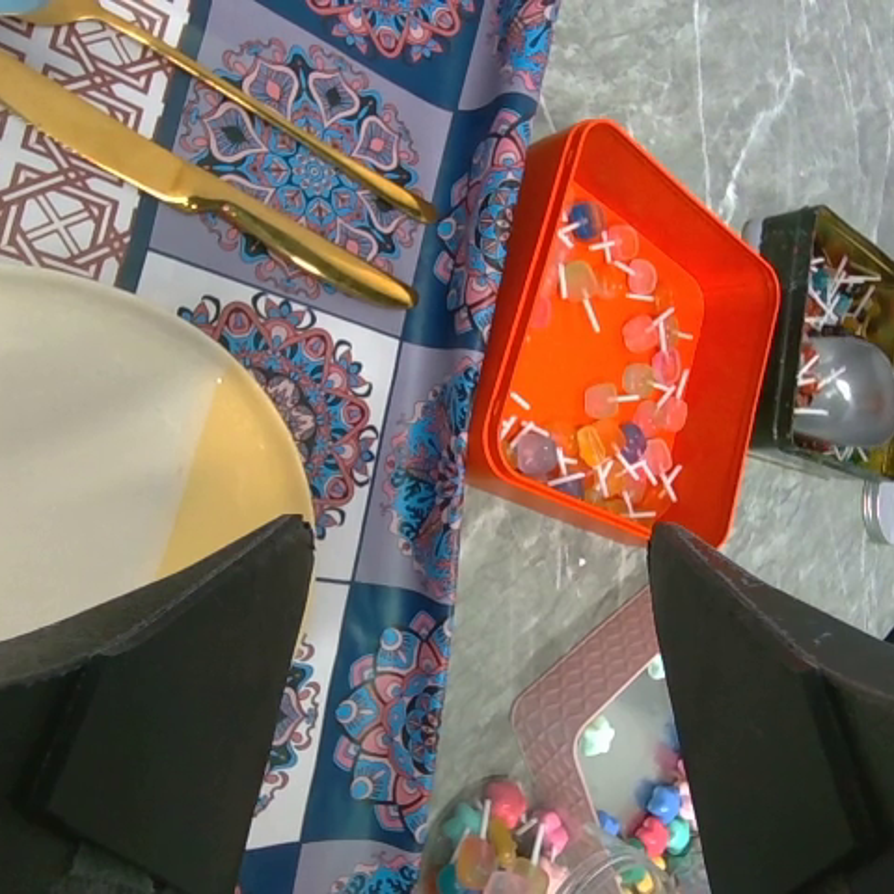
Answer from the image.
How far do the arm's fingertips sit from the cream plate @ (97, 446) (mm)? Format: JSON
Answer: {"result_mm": 180}
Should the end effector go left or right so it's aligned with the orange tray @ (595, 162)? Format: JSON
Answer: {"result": "right"}
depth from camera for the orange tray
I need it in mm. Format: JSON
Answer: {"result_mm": 384}
